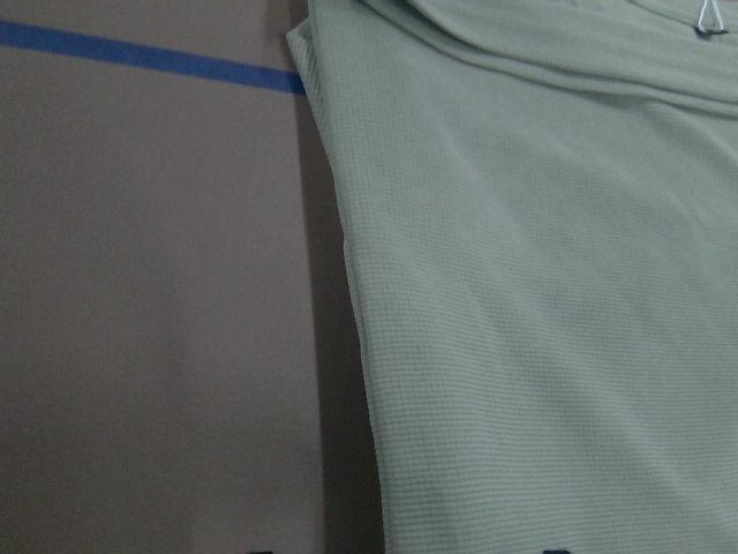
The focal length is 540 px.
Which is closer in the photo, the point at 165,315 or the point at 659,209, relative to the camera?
the point at 165,315

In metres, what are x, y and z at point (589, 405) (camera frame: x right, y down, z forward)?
(0.095, 0.054, 0.231)

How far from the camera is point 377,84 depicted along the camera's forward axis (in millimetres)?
233

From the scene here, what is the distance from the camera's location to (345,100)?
22.5cm

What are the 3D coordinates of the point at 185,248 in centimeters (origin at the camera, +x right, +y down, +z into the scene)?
(-6.5, -1.1, 18.9)

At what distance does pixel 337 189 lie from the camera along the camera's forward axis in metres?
0.21

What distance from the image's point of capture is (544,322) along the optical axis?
0.762 ft

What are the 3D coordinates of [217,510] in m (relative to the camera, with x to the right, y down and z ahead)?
(-0.049, 0.074, 0.172)

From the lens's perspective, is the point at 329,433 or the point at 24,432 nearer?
the point at 24,432

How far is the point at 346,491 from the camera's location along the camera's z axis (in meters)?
0.19

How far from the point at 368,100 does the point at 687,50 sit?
21.8 centimetres

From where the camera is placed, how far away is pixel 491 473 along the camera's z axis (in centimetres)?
19.6

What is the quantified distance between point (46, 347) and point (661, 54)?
0.34 m

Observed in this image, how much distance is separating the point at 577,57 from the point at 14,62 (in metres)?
0.26

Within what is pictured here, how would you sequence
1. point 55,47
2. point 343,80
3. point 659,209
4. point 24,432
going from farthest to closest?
point 659,209 → point 343,80 → point 55,47 → point 24,432

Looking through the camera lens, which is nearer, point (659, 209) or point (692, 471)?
point (692, 471)

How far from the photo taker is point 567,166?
261 mm

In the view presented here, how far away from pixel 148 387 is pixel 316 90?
133 mm

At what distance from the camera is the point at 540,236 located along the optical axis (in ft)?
0.80

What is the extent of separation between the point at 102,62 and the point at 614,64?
0.830 ft

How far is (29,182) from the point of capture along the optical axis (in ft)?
0.58

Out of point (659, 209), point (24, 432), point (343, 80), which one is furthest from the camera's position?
point (659, 209)

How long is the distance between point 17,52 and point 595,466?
273 millimetres
